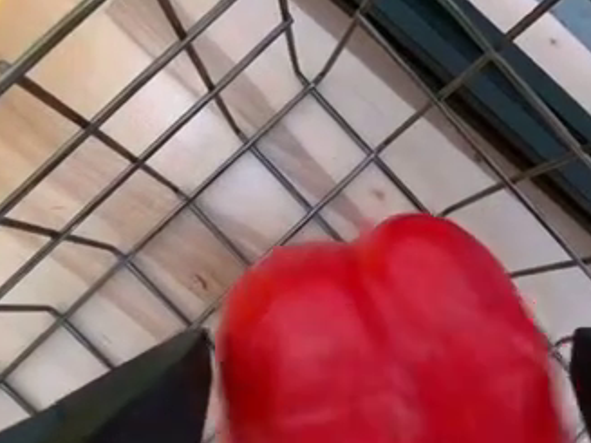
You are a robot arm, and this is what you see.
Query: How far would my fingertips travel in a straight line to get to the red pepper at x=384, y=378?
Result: 22 millimetres
